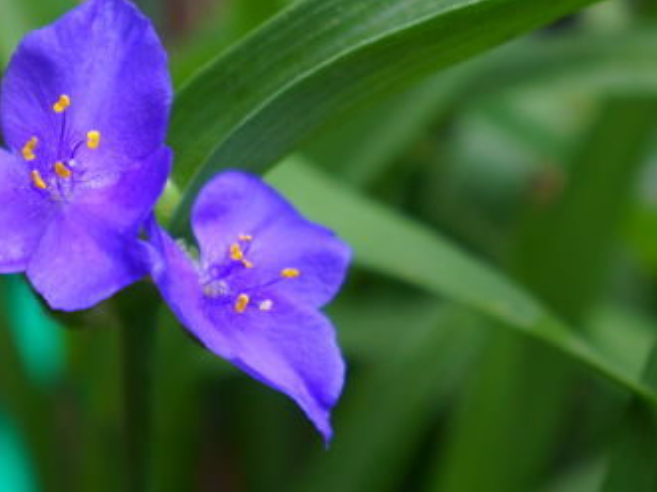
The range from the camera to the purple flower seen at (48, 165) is 25 centimeters.
